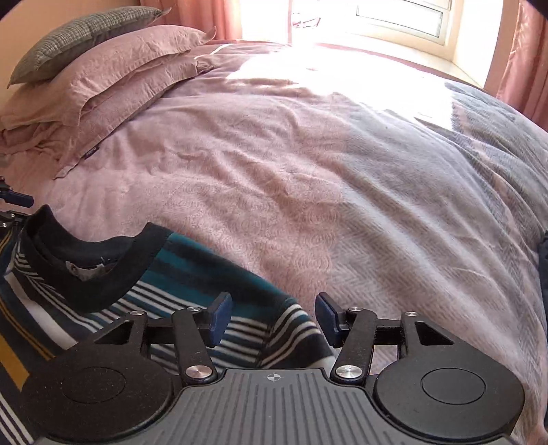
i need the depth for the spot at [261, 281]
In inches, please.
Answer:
6.5in
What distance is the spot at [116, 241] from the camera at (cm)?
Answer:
19.3cm
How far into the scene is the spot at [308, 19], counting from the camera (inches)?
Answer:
47.3in
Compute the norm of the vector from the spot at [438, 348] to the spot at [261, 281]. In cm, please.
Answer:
11.9cm
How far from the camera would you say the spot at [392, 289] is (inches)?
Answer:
6.5in
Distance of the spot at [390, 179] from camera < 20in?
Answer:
Yes
